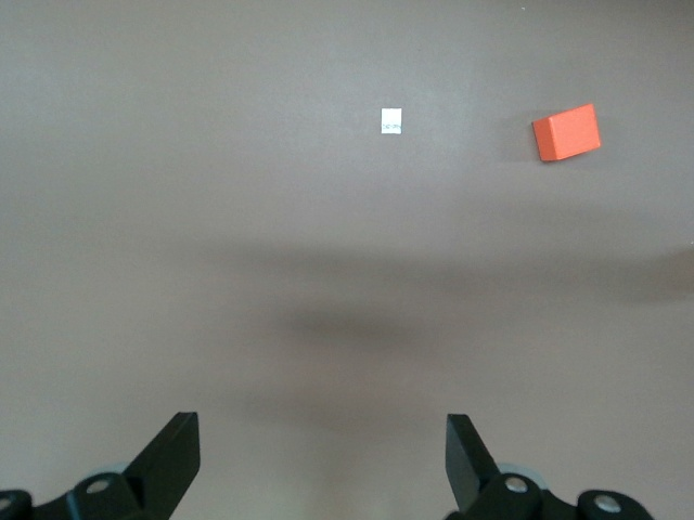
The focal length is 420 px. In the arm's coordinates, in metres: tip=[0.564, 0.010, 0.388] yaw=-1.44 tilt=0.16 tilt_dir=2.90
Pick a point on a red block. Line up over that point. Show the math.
Red block: pixel (567, 134)
Going straight down, the gripper lands at: (359, 241)
Error right in the picture ≈ 0.235 m
Error up in the picture ≈ 0.127 m
Picture right, in the arm's axes = (cos(yaw), sin(yaw)) = (cos(-1.44), sin(-1.44)) = (0.130, -0.991)
Picture up, in the arm's axes = (-sin(yaw), cos(yaw)) = (0.991, 0.130)
Move = error right * picture right + error up * picture up = 0.235 * (0.130, -0.991) + 0.127 * (0.991, 0.130) = (0.156, -0.216) m
Goal = tip + move = (0.564, 0.010) + (0.156, -0.216) = (0.720, -0.206) m
Length of the move = sqrt(0.156^2 + (-0.216)^2) = 0.266 m
Lined up to begin with (within 0.02 m)? 0.266 >= 0.02, so no
